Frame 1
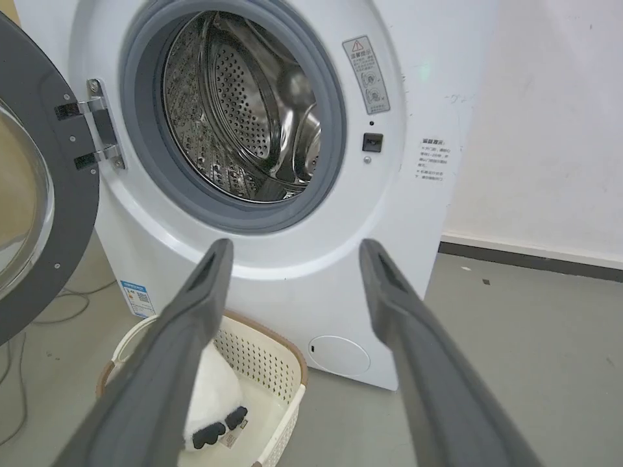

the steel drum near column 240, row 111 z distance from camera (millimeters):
779
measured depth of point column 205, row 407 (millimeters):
475
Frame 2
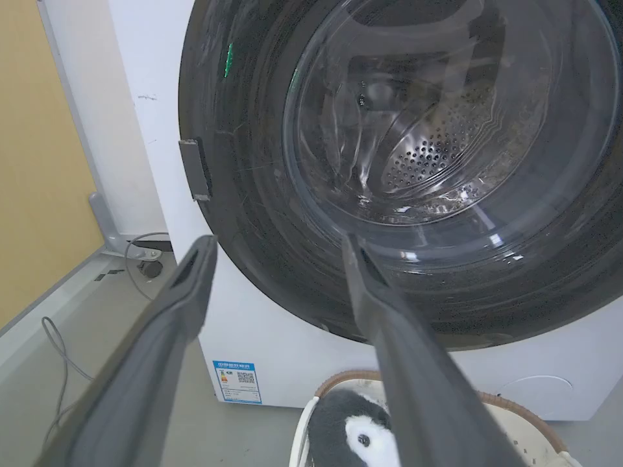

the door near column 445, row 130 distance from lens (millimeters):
350
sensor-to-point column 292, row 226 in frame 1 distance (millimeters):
486
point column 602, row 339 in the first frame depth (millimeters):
743
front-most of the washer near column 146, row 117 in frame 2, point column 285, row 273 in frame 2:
washer near column 146, row 117 in frame 2
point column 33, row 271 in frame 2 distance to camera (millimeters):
743
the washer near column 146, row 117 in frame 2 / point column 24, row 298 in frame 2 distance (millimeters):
734
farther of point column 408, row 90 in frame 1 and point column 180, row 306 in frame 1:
point column 408, row 90 in frame 1
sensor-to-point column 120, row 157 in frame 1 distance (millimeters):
504
